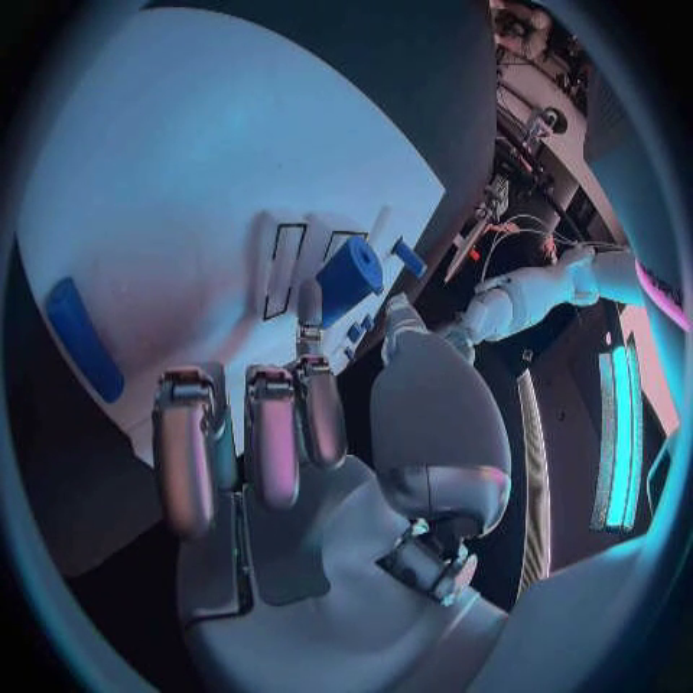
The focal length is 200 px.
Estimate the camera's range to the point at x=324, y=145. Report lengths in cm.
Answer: 8.4
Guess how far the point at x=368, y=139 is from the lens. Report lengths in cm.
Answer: 9.8
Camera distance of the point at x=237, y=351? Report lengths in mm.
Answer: 139
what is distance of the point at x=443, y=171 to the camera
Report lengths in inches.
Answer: 7.7
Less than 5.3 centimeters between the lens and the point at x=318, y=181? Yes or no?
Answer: no
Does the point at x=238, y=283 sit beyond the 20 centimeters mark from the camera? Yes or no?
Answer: no
